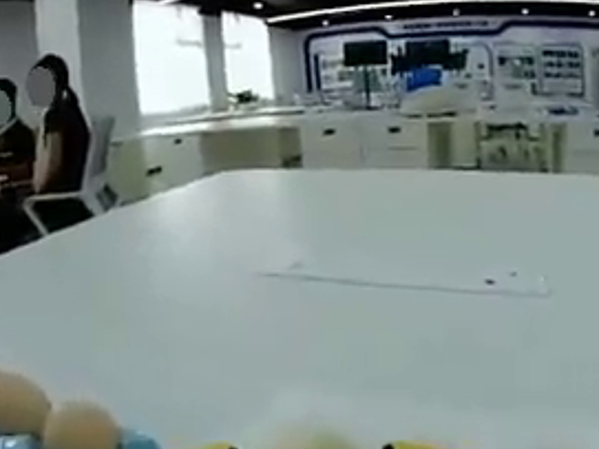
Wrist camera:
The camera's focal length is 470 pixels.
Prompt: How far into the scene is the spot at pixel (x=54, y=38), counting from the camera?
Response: The depth is 3.886 m.

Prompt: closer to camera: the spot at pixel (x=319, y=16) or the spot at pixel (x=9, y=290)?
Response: The spot at pixel (x=9, y=290) is closer to the camera.

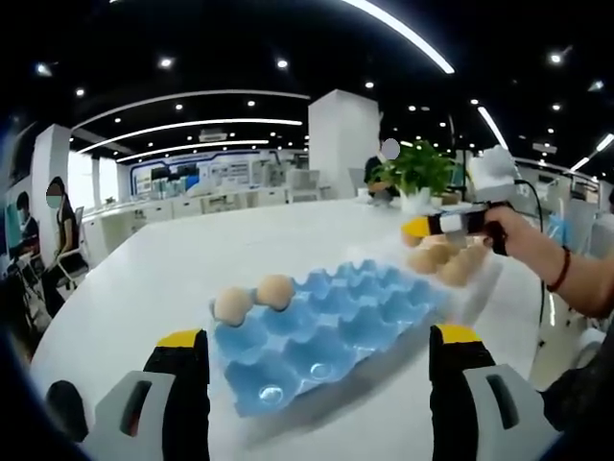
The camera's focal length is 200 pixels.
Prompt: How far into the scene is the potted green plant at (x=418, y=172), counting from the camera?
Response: The depth is 0.737 m.

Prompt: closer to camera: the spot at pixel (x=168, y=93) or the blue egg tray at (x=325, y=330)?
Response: The blue egg tray at (x=325, y=330) is closer to the camera.

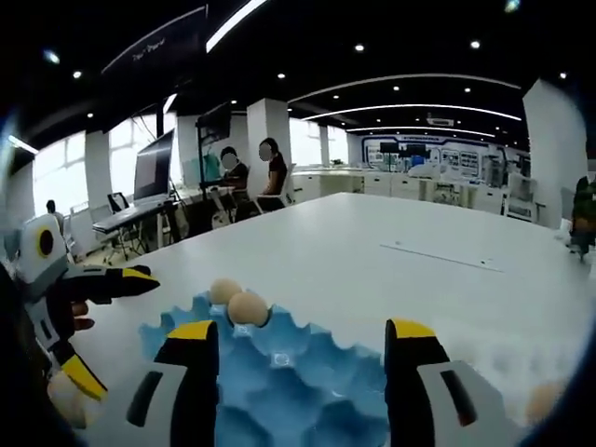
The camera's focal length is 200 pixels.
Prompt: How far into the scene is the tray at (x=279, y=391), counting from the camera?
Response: The depth is 0.106 m.

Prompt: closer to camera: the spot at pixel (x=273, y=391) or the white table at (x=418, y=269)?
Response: The spot at pixel (x=273, y=391) is closer to the camera.

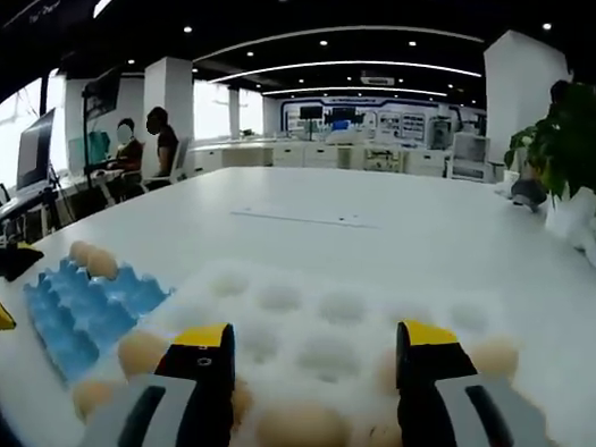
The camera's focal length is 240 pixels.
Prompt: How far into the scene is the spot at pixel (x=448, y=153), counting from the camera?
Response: The depth is 2.226 m.

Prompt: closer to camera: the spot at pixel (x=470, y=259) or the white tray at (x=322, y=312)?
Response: The white tray at (x=322, y=312) is closer to the camera.

